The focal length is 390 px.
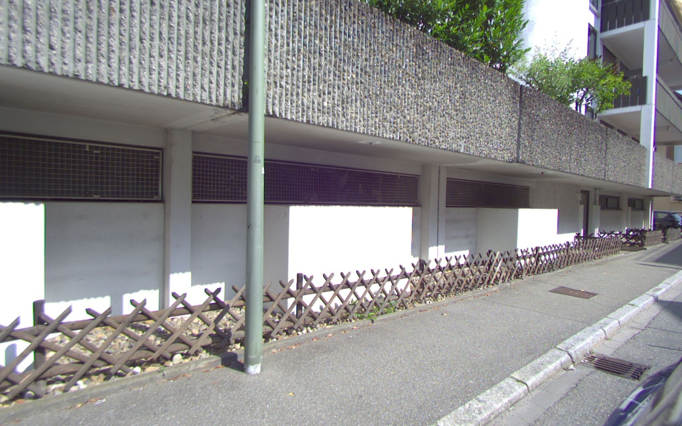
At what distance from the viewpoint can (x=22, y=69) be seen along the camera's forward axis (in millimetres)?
2307

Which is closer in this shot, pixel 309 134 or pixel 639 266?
pixel 309 134

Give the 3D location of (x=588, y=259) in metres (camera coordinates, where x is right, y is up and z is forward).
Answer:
(6.33, -1.13, 10.12)

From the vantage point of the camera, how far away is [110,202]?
4020 mm

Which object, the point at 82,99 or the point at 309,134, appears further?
the point at 309,134

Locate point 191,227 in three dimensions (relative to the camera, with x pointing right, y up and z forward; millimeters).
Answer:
(-1824, -169, 4643)

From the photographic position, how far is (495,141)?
19.9 ft

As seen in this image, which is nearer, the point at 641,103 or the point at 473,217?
the point at 473,217

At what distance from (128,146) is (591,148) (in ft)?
31.3

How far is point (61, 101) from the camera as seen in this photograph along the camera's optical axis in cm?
325

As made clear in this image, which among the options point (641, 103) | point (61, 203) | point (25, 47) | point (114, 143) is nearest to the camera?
point (25, 47)

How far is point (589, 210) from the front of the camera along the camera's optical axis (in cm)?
1462

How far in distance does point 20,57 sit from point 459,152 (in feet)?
17.3

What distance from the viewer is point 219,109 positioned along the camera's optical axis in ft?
10.7

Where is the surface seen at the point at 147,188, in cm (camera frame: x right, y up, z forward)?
(-219, 26, 430)

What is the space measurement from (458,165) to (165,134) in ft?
19.3

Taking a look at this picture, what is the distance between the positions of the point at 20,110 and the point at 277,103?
2.43 m

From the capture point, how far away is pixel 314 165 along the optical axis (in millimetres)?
5930

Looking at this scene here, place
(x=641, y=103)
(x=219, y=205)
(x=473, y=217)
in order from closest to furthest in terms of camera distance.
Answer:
(x=219, y=205) → (x=473, y=217) → (x=641, y=103)

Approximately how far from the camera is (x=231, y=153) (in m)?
5.16

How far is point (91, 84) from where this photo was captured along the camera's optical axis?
2.65 meters

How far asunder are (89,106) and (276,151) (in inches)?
96.4

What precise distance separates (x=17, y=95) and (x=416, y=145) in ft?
14.1
